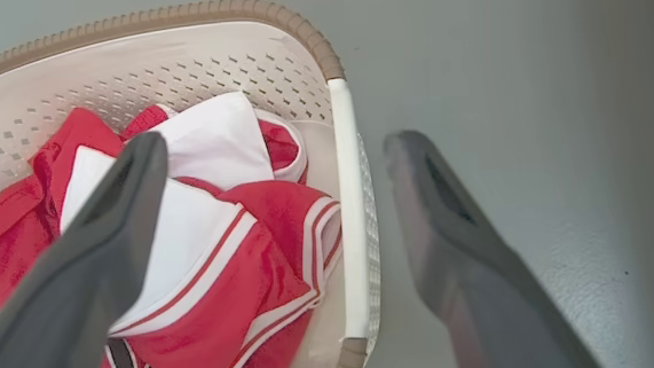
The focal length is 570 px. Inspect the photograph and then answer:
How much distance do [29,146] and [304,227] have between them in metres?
0.215

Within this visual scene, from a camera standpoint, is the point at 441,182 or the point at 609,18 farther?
the point at 609,18

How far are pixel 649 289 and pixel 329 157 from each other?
0.194 metres

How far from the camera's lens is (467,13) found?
397 mm

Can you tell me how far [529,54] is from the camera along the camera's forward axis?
0.380 meters

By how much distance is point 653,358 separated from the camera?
334 mm

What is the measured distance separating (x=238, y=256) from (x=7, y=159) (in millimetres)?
190

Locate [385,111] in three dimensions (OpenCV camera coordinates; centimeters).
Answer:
(4.2, -5.2, 40.1)

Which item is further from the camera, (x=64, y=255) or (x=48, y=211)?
(x=48, y=211)

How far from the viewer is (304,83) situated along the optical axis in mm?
322

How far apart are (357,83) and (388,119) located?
37 mm

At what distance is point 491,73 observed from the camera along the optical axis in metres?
0.385

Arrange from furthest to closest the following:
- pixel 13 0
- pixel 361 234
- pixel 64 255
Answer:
pixel 13 0 > pixel 361 234 > pixel 64 255

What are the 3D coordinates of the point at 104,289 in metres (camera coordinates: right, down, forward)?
(-0.031, 0.015, 0.079)

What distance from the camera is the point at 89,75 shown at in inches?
13.80

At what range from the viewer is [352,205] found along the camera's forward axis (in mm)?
235

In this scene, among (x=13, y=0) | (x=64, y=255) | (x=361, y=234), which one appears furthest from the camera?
(x=13, y=0)

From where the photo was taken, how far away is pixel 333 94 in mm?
257

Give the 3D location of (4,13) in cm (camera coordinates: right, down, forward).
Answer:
(-33.8, -17.7, 53.8)

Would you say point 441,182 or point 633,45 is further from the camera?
point 633,45

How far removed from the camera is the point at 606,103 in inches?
14.25

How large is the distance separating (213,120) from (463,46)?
0.591 feet

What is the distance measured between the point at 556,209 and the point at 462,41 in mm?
126
